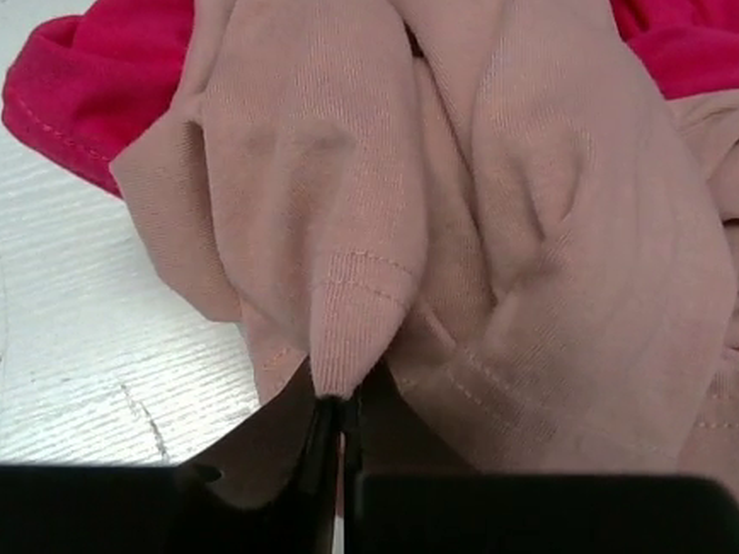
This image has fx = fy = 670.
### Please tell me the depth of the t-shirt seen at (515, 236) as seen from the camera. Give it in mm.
Approx. 128 mm.

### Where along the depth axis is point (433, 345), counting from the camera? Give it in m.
Approx. 0.129 m.

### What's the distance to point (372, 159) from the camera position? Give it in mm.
Approx. 120 mm.

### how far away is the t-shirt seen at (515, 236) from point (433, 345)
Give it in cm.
Approx. 2.6 cm.

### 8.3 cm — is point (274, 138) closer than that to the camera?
No.

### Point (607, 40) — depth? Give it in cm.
Approx. 14.6 cm.

